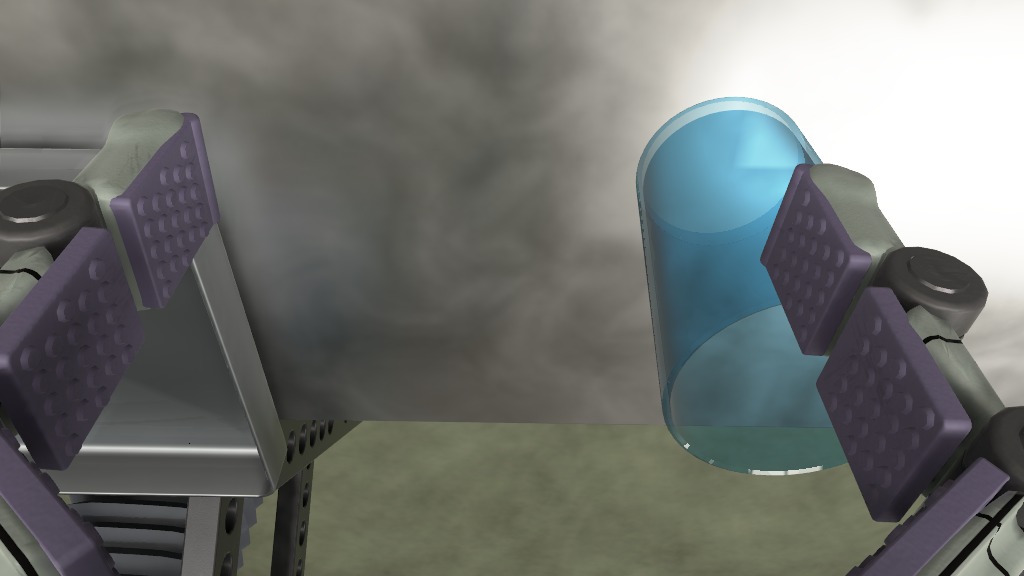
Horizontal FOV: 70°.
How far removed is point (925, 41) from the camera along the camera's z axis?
28.8 centimetres

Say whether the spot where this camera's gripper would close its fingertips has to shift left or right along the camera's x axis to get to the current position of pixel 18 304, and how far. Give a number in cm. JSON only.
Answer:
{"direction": "left", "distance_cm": 6.0}

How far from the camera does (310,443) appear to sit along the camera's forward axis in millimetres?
628

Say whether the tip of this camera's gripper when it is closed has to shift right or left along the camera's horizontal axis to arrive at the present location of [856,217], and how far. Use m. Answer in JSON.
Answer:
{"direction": "right", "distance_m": 0.058}

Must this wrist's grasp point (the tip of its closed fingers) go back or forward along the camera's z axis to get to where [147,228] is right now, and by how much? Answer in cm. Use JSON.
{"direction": "back", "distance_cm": 2.5}

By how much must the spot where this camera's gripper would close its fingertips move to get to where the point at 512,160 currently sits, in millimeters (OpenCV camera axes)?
(3, -38, 187)

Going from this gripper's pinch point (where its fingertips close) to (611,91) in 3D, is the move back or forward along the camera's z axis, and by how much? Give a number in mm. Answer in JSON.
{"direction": "forward", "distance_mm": 165}

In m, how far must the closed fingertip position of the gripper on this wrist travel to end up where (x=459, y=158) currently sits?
0.19

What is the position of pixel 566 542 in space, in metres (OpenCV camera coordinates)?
(0.161, 0.752, 2.174)

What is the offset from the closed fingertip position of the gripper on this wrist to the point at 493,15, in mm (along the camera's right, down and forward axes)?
(-5, -86, 145)

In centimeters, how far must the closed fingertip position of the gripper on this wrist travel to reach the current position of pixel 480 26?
17.0

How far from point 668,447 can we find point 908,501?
1842mm

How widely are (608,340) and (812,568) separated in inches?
86.88

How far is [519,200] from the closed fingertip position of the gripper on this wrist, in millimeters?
202

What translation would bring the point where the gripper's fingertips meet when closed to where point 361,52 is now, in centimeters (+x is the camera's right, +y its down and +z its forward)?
(-5.8, -7.5, 15.6)

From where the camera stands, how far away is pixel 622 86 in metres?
0.30

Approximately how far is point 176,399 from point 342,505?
174.3 centimetres

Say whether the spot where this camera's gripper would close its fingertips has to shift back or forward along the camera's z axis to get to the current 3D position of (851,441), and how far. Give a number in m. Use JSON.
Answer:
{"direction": "back", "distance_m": 0.031}

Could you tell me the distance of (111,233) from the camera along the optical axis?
11.1cm

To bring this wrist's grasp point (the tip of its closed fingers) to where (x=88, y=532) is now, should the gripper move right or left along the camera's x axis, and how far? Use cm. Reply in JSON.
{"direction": "left", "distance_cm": 3.7}
